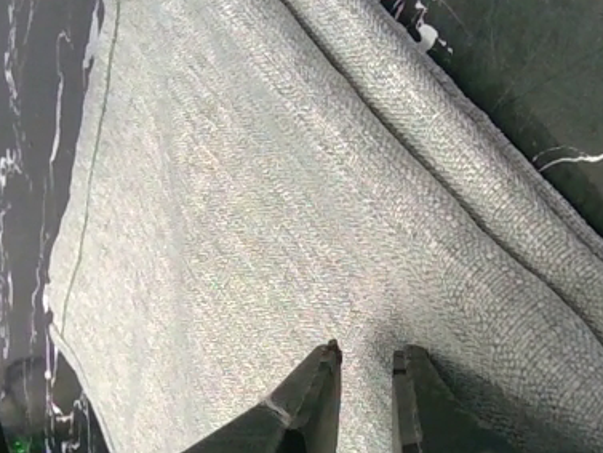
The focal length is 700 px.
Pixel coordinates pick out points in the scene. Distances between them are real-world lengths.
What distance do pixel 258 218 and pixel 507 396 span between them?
9.5 centimetres

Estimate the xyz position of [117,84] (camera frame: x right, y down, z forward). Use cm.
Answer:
(-7.0, -5.5, 28.6)

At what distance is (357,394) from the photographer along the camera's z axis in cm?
16.3

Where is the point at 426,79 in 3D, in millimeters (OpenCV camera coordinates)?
(26, -30, 141)

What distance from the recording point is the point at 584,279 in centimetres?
11.2

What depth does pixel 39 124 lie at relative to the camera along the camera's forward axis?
39.1cm

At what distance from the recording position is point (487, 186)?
0.422 feet

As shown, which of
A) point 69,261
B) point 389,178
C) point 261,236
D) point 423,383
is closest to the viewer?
point 423,383

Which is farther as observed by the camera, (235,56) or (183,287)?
(183,287)

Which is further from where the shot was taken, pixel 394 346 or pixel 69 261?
pixel 69 261

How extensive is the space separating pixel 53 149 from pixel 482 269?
294 mm

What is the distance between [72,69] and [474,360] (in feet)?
0.866

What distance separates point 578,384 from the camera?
0.112 m

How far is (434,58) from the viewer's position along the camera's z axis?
0.142 m

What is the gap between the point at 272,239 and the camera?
0.193 meters

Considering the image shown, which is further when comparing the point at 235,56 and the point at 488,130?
the point at 235,56

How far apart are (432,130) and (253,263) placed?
0.080 m

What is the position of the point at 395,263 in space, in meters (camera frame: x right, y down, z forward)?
(0.021, 0.008, 0.150)

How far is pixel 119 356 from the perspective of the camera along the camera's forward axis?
30.7 centimetres

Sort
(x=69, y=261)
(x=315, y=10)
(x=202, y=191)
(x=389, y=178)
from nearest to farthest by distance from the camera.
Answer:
(x=389, y=178)
(x=315, y=10)
(x=202, y=191)
(x=69, y=261)

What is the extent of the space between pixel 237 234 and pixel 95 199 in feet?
0.430

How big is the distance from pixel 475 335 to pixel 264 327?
0.269 feet

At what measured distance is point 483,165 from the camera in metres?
0.129
